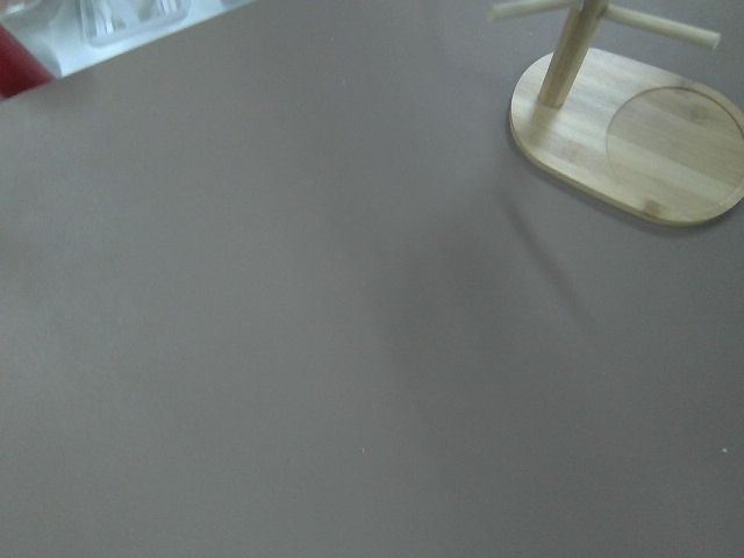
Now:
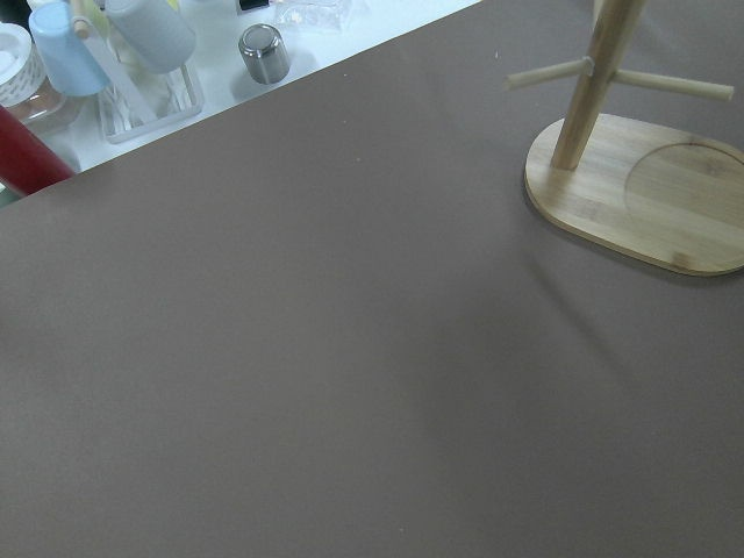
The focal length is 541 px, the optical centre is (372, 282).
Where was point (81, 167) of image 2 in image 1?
[62, 72]
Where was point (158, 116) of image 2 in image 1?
[141, 19]
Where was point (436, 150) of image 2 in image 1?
[423, 77]
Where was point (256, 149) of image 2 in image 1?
[239, 64]
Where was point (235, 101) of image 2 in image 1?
[223, 7]
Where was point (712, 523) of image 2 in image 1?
[643, 454]
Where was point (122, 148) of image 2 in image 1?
[104, 52]
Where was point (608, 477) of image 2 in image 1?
[554, 407]
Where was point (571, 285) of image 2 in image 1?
[542, 225]
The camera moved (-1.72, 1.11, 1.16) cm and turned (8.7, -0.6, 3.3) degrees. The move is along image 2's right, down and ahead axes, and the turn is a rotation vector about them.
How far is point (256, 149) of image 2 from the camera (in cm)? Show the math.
In image 1: (239, 64)
Lens distortion: small
Corrected for the turn = (239, 64) rotated by (-8.7, 0.6, -3.3) degrees = (242, 162)
Shift in x = 242 − 256 = -14 px
Pixels from centre = 242 − 372 = -130 px
Depth = (focal length × move right − pixels from centre × move ahead) / shift = (541 × (-1.72) − (-130) × 1.16) / (-14) = (-930.52 − (-150.8)) / (-14) = -779.72 / (-14) = 55.7 cm
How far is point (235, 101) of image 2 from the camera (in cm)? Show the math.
In image 1: (223, 7)
Lens distortion: small
Corrected for the turn = (223, 7) rotated by (-8.7, 0.6, -3.3) degrees = (226, 112)
Shift in y = 112 − 101 = 11 px
Pixels from centre = 112 − 282 = -170 px
Depth = (focal length × move down − pixels from centre × move ahead) / shift = (541 × 1.11 − (-170) × 1.16) / 11 = (600.51 − (-197.2)) / 11 = 797.71 / 11 = 72.5 cm
